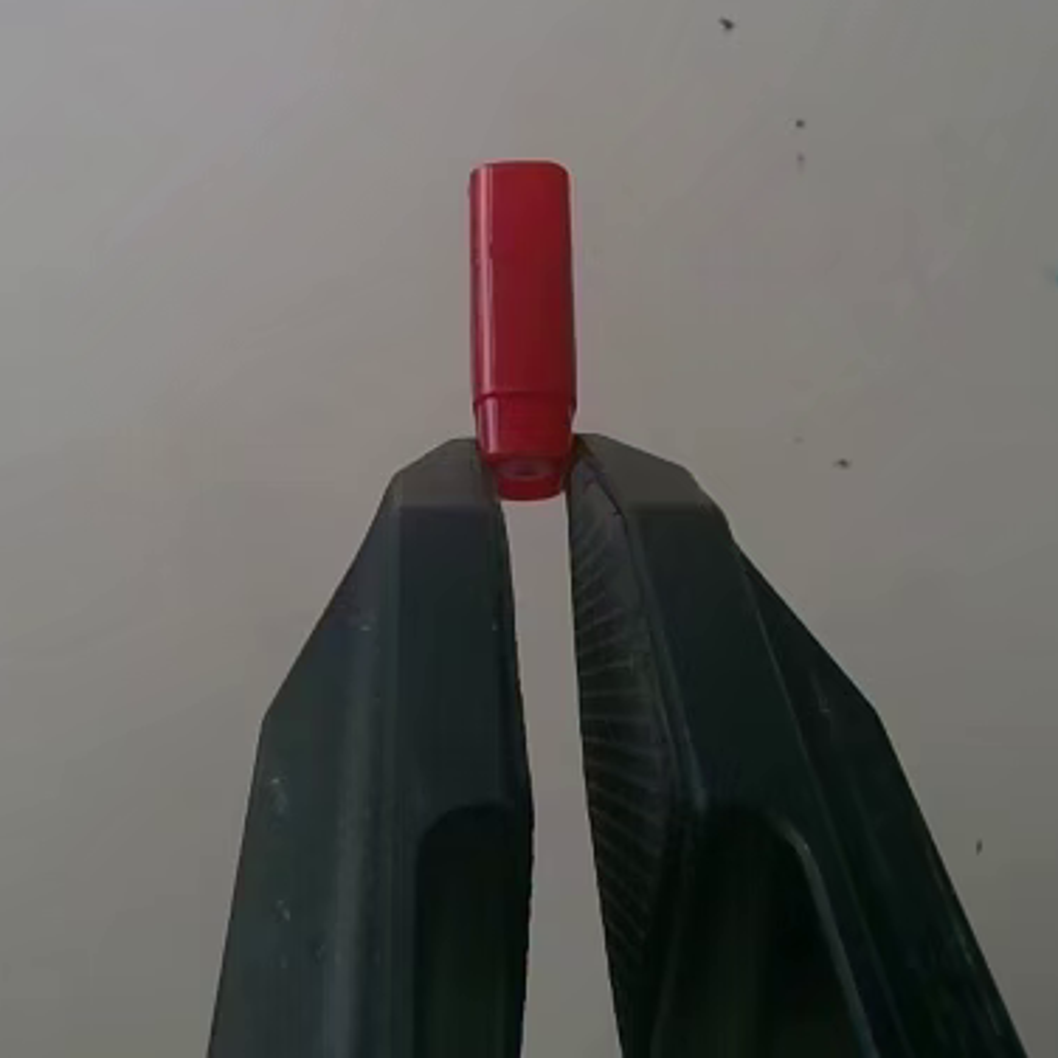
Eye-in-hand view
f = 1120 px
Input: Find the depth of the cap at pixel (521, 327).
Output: 10.1 cm
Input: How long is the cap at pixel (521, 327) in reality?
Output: 3.2 cm
